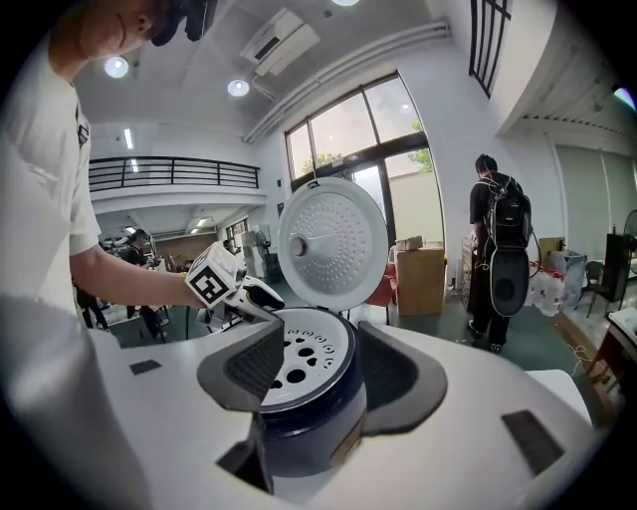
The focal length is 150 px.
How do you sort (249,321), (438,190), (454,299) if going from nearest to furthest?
1. (249,321)
2. (454,299)
3. (438,190)

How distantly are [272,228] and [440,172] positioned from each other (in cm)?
432.0

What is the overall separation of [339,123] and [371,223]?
13.323ft

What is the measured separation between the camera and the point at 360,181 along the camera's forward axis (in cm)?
301.7

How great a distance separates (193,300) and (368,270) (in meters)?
0.33

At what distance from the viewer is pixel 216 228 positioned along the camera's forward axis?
20.376ft

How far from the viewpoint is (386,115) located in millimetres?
2320

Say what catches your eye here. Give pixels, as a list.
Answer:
- rice cooker (308, 428)

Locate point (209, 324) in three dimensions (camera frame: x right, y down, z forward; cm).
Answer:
(-22.6, 15.6, 25.0)

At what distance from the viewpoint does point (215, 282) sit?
20.9 centimetres

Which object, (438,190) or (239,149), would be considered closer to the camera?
(438,190)

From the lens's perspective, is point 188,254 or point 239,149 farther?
point 188,254

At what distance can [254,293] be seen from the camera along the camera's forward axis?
1.027ft

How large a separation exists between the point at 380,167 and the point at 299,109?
2809 mm

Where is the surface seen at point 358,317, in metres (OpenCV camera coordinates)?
(0.508, 0.883, 1.797)

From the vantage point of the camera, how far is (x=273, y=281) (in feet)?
13.29

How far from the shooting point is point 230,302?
22.8cm

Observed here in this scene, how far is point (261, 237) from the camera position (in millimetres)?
3961
